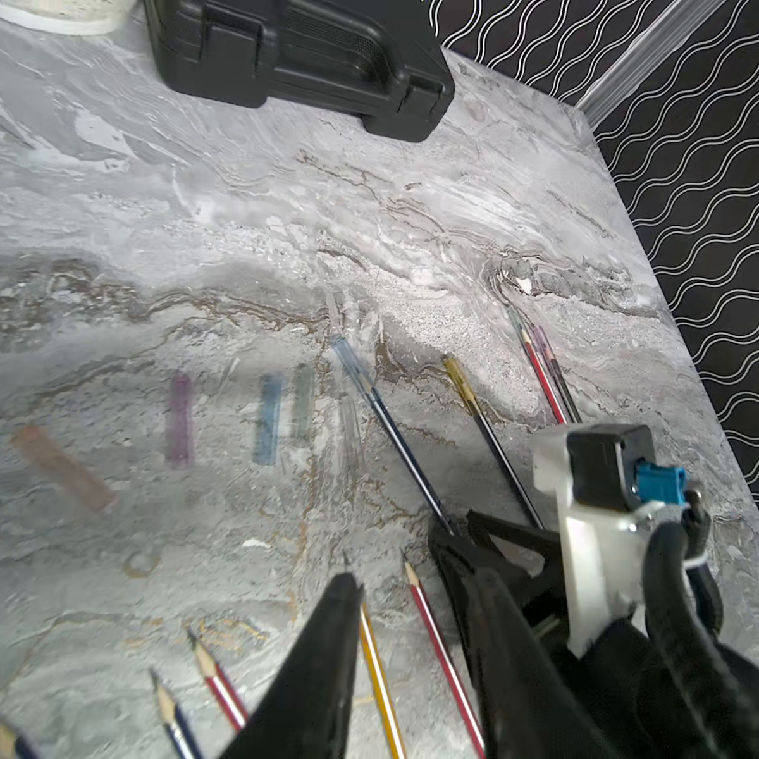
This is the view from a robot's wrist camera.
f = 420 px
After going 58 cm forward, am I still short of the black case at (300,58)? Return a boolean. False
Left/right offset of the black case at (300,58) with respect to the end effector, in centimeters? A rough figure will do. left 8
